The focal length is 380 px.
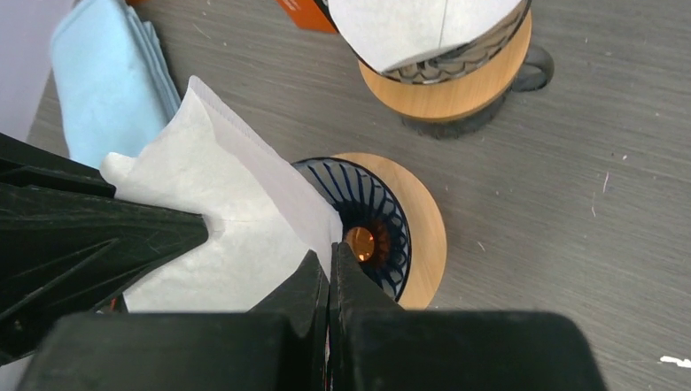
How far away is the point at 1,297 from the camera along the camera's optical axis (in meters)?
0.12

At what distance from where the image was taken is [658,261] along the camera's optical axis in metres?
0.31

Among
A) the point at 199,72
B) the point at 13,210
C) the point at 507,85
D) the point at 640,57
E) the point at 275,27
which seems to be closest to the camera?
the point at 13,210

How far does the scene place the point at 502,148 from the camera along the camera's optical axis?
35.4 cm

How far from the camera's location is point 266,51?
1.461 ft

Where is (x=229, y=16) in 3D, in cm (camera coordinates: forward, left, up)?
(46.6, 14.1, 21.9)

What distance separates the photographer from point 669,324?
0.992 ft

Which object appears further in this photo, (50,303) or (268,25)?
(268,25)

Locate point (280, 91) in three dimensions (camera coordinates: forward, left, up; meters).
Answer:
(0.434, 0.074, 0.118)

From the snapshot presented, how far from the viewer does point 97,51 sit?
454 mm

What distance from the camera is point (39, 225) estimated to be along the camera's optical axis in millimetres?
114

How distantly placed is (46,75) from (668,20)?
80.0cm

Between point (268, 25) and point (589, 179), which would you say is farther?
point (268, 25)

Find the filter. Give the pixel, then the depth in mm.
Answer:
(223, 217), 160 mm

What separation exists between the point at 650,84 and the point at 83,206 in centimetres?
40.6

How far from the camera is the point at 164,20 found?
500 millimetres

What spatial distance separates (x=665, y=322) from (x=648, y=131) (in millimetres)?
155

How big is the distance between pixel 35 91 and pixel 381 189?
66.7 centimetres

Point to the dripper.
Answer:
[383,226]
